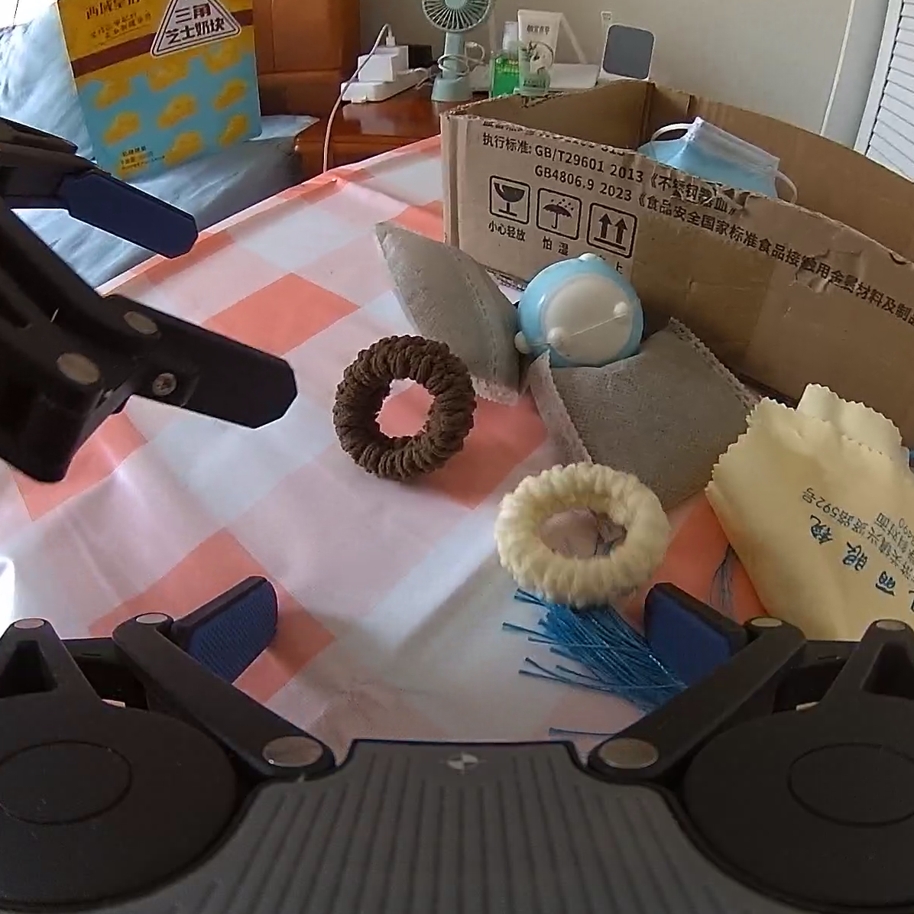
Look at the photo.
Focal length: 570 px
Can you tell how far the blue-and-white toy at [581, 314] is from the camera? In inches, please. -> 7.2 in
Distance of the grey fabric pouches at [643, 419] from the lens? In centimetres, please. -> 17.6 cm
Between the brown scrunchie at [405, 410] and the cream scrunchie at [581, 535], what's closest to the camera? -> The cream scrunchie
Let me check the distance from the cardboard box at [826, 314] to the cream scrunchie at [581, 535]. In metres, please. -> 0.120 m
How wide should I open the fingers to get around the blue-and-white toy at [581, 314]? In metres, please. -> 0.044 m
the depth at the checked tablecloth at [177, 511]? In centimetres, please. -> 16.8 cm
